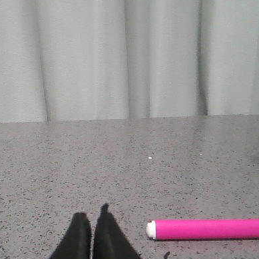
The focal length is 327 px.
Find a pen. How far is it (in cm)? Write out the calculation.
Pixel: (219, 228)
Opposite edges: (226, 219), (226, 239)
Span in pixels = 239 - 219 = 20 px
True span ~ 1.6 cm
Depth = focal length * true span / span in pixels = 327 * 1.6 / 20 = 26.2 cm
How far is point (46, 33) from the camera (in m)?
0.599
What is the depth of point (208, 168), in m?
0.409
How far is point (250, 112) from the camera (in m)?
0.643
